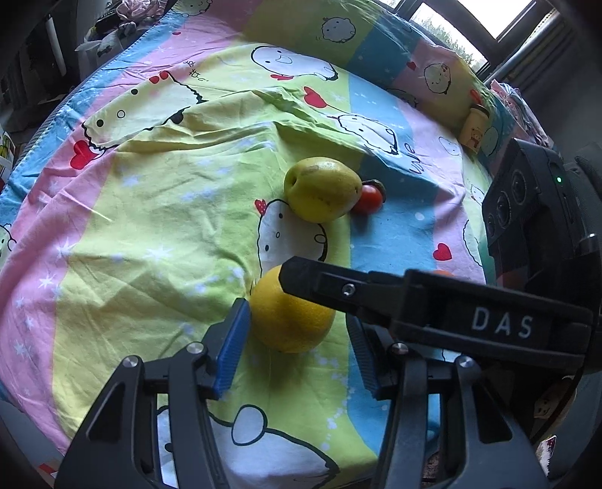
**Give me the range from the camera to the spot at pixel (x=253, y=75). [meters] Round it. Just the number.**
0.26

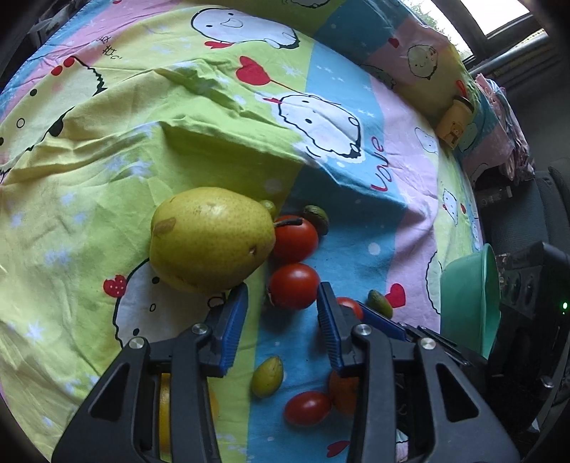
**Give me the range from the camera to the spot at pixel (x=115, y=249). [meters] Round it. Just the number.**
0.08

